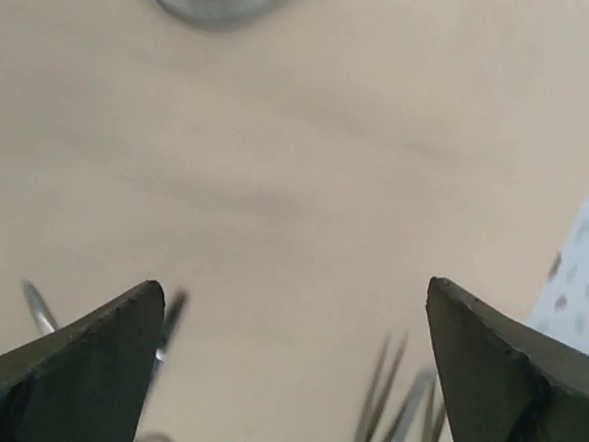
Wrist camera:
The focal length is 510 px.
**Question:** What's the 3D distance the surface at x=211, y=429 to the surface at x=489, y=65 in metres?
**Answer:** 0.264

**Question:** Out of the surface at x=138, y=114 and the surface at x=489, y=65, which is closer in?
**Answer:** surface at x=138, y=114

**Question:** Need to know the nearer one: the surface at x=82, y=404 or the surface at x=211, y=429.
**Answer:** surface at x=82, y=404

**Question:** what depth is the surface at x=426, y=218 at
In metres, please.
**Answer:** 0.296

